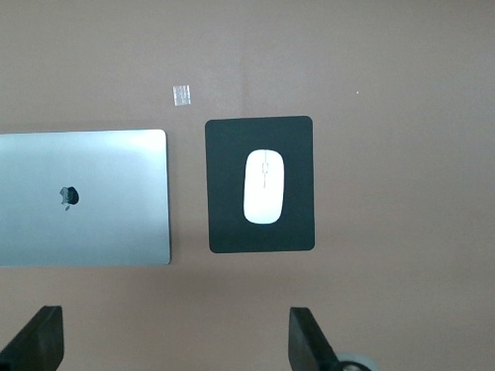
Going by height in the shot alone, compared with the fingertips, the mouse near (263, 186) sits higher.
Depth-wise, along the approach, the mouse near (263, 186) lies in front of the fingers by 17 inches.
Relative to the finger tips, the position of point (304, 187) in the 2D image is higher.
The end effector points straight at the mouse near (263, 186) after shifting 4 inches to the right and 0 inches up.
